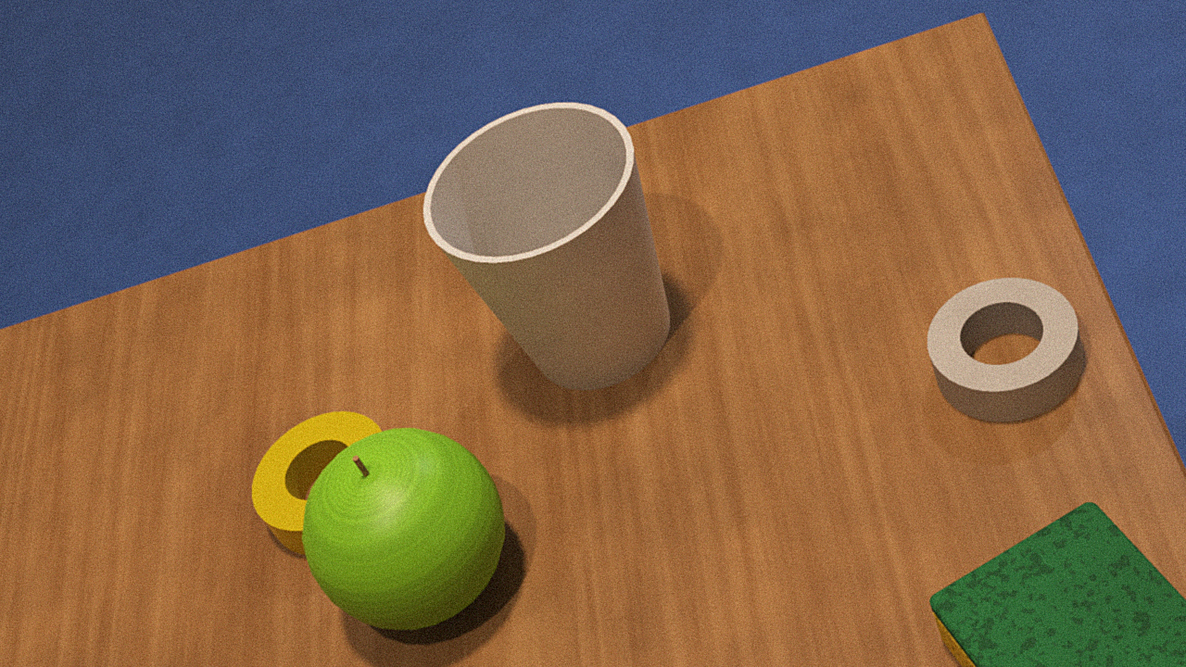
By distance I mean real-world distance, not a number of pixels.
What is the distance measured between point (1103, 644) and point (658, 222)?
315 millimetres

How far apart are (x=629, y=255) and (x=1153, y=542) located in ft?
0.749

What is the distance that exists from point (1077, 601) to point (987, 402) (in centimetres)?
10.5

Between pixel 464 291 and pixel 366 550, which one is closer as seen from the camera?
pixel 366 550

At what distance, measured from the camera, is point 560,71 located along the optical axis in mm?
2379

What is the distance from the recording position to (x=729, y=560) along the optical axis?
0.659 metres

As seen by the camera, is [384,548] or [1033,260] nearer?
[384,548]

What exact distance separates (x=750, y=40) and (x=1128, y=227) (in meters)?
0.628

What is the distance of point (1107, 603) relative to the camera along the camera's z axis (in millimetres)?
566

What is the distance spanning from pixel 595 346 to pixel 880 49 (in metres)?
0.228

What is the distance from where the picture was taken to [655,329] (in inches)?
28.83

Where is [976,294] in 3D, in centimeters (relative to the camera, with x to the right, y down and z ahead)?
(15.3, -1.6, 68.1)

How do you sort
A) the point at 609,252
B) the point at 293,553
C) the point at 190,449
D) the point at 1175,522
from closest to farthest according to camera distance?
the point at 1175,522, the point at 609,252, the point at 293,553, the point at 190,449

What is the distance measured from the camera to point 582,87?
2.340 m

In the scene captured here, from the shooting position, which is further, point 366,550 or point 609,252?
point 609,252

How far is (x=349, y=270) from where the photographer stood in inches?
33.27

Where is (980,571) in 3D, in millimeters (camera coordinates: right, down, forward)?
(134, 82, 590)

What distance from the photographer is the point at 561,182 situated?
0.743 meters

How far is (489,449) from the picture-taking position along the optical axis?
0.737 m

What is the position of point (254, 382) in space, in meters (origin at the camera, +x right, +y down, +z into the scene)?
(-0.161, 0.023, 0.814)

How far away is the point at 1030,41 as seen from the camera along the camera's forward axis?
6.933 ft

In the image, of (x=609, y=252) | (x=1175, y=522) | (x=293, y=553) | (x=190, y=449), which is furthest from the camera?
(x=190, y=449)

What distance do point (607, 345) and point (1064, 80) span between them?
1.479 metres
